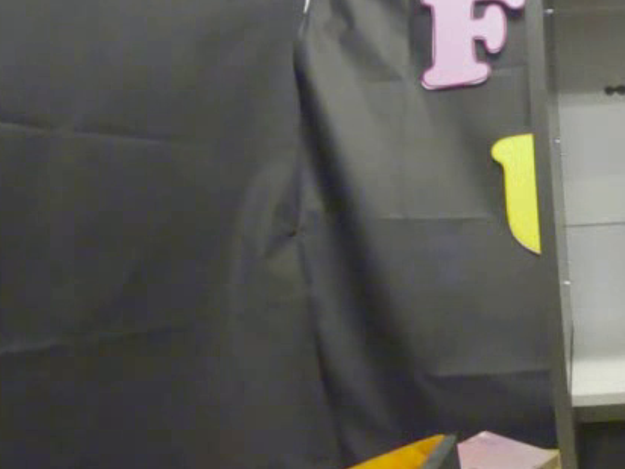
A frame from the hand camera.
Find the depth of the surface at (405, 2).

Roughly 118.2cm.

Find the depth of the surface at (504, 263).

Roughly 103.2cm.

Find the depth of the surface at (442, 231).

Roughly 109.8cm.

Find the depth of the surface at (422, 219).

Roughly 112.1cm.

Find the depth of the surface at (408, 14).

Roughly 116.7cm.

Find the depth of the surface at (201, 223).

Roughly 103.5cm.

